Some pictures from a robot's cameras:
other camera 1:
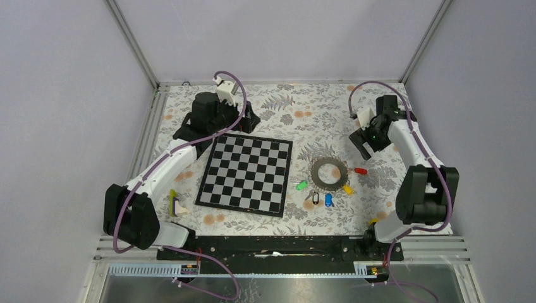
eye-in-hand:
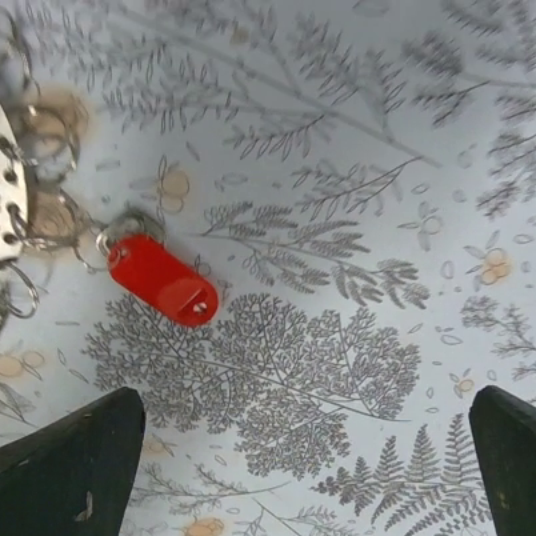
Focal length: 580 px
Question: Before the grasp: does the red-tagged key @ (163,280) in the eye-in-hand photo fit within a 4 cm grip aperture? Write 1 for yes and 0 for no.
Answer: 1

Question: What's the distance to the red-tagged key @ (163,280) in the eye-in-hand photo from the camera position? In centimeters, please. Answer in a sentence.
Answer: From the look of it, the red-tagged key @ (163,280) in the eye-in-hand photo is 22.6 cm from the camera.

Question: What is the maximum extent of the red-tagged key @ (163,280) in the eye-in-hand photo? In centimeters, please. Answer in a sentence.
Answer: Tip to tip, the red-tagged key @ (163,280) in the eye-in-hand photo measures about 4.9 cm.

